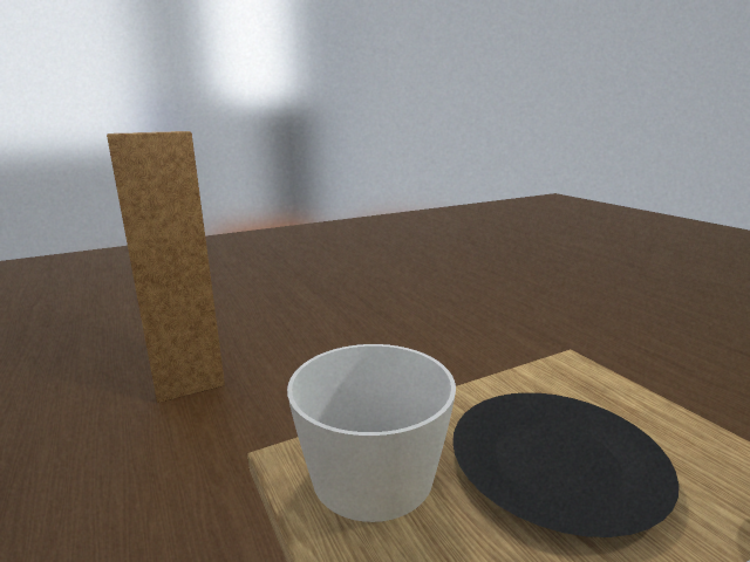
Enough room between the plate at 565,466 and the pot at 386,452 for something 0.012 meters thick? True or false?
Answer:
true
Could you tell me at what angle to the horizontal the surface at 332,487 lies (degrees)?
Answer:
80°
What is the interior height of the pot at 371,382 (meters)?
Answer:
0.117 meters
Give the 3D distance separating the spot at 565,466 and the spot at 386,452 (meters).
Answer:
0.249 meters
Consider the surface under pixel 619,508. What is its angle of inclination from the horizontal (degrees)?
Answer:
16°
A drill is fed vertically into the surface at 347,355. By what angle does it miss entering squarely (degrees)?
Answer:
82°
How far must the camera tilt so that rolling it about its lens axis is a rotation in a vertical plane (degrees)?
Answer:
20°
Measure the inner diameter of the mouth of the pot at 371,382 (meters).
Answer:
0.169 meters
